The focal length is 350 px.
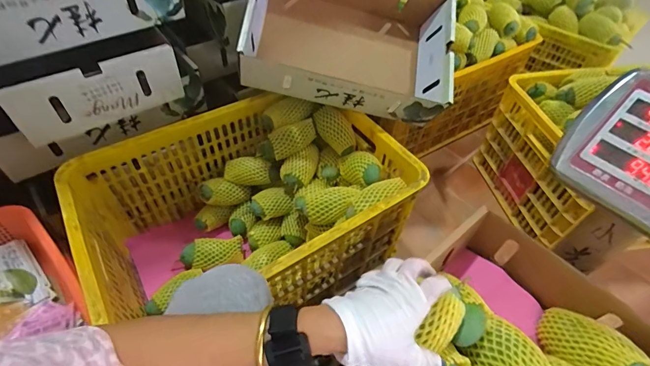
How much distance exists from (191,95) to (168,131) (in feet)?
0.48

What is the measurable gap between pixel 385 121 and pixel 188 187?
550mm

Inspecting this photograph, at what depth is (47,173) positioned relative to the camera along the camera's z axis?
0.73 meters

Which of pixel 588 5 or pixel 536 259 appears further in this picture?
pixel 588 5

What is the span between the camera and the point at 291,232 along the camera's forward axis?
851 millimetres

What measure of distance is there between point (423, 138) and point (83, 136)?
900 millimetres

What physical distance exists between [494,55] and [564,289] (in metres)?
0.77

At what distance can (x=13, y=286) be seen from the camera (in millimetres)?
606

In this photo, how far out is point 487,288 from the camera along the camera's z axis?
521 millimetres

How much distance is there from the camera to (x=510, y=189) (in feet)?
3.35

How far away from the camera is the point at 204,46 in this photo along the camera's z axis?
2.903ft

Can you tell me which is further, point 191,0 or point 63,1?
point 191,0

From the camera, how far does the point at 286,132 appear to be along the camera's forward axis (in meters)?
0.80

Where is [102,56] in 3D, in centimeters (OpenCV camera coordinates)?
(-38.6, -21.8, 60.4)

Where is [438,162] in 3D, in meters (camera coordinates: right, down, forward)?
(0.378, -0.068, 1.164)

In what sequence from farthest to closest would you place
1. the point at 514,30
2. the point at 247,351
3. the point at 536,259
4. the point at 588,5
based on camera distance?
the point at 588,5 > the point at 514,30 > the point at 536,259 > the point at 247,351

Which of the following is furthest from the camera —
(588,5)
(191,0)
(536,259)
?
(588,5)

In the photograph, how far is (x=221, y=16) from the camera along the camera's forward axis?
0.80m

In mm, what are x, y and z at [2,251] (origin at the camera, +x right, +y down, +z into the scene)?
(-592, 126, 640)

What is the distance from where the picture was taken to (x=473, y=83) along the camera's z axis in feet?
3.43

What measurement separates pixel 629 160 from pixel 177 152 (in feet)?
2.61

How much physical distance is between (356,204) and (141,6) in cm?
56.1

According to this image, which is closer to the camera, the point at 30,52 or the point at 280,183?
the point at 30,52
